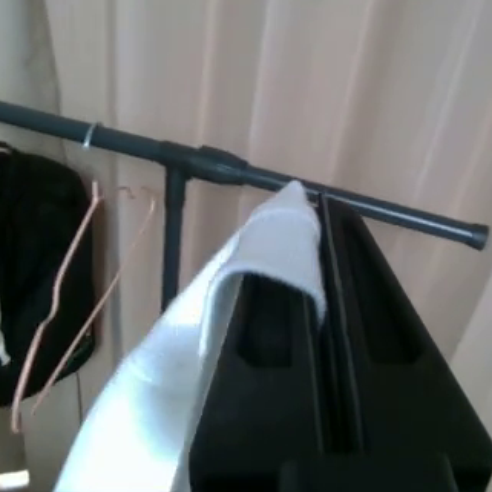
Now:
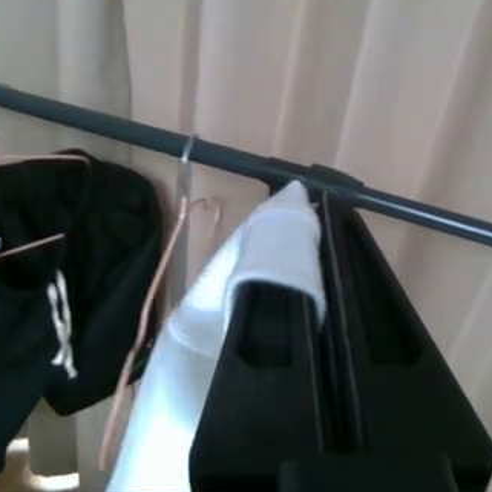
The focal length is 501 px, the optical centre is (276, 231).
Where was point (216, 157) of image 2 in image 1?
[118, 142]
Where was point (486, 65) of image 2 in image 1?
[381, 56]
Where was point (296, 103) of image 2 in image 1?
[215, 95]
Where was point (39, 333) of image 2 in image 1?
out of view
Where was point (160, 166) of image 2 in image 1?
[87, 158]
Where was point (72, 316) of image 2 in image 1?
[1, 303]
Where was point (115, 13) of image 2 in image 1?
[37, 10]
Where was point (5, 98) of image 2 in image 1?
out of view
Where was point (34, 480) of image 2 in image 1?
out of view
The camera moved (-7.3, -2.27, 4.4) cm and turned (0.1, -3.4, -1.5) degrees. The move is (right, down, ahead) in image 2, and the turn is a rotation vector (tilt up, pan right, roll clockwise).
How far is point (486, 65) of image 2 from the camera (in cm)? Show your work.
In image 1: (381, 56)
Lens distortion: small
Without the rotation = (381, 56) rotated by (-0.1, 3.4, 1.5) degrees = (417, 58)
Disparity in x = 417 − 486 = -69 px
Pixels from centre = 417 − 276 = 141 px
Depth = (focal length × move right − pixels from centre × move ahead) ÷ disparity = (501 × (-7.3) − 141 × 4.4) ÷ (-69) = (-3657.3 − 620.4) ÷ (-69) = -4277.7 ÷ (-69) = 62.0 cm
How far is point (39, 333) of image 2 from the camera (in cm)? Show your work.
In image 1: out of view, so can't triangulate
Depth ≈ 66.3 cm
